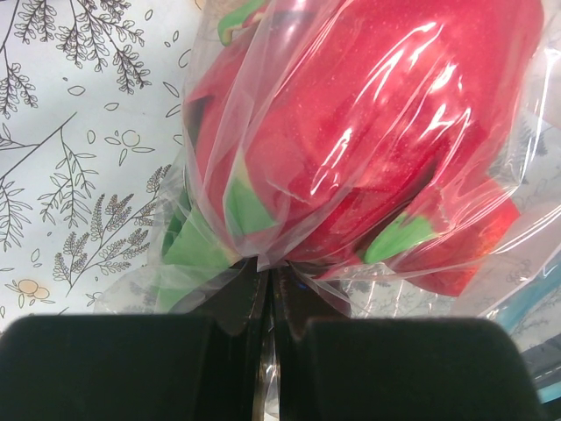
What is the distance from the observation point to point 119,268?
193 mm

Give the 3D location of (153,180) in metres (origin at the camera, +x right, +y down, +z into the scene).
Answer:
(-0.060, -0.017, 0.172)

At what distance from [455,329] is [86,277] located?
203 mm

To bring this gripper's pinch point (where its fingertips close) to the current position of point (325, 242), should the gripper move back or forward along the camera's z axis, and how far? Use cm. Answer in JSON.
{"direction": "back", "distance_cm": 3.4}

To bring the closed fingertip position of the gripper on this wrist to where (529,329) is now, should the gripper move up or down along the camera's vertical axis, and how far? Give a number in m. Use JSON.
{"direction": "down", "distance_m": 0.069}

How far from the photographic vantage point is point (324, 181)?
0.105 meters

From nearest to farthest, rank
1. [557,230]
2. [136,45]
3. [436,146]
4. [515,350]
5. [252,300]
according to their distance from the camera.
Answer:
[515,350]
[252,300]
[436,146]
[136,45]
[557,230]

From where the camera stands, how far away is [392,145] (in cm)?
10.6

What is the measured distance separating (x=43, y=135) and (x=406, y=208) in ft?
0.521

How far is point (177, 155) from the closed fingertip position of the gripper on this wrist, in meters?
0.068

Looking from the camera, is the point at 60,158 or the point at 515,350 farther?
the point at 60,158

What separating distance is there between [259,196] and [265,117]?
0.97 inches

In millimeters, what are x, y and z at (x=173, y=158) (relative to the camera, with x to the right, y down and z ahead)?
(-49, -27, 169)

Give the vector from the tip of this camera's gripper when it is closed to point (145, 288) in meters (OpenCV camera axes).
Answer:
(-0.073, 0.026, 0.049)

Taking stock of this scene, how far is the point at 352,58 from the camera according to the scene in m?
0.101

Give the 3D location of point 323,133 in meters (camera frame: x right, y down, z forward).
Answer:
(0.015, -0.024, 0.104)

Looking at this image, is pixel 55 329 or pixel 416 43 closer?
pixel 55 329

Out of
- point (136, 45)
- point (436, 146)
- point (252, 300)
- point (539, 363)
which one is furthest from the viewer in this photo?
point (539, 363)

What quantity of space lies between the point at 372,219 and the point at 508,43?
65mm

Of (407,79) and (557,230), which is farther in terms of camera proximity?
(557,230)

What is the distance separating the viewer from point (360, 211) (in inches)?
4.42

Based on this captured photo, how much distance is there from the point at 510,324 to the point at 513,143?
5.44 inches

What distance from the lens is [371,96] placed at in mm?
102

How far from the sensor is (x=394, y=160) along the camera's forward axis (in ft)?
0.355

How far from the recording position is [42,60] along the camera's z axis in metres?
0.142

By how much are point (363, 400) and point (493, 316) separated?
26.2 centimetres

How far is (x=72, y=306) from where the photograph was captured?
0.200 m
